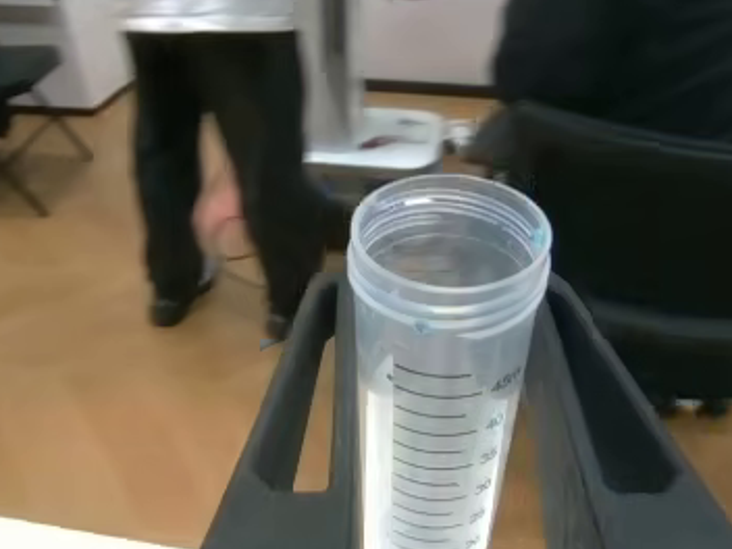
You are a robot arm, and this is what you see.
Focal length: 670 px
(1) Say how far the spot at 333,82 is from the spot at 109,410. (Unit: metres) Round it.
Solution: Approx. 1.0 meters
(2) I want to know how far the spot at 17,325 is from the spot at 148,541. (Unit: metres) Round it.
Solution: Approx. 0.8 meters
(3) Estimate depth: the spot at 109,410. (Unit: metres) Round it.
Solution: Approx. 1.5 meters
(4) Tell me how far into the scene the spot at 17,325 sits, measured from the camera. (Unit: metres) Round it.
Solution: Approx. 1.7 meters
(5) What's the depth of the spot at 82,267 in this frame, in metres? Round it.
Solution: Approx. 1.9 meters
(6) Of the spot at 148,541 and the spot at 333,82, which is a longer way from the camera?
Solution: The spot at 333,82
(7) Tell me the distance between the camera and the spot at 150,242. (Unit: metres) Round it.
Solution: Approx. 1.6 meters
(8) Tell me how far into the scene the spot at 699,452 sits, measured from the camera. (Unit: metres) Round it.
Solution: Approx. 1.3 meters
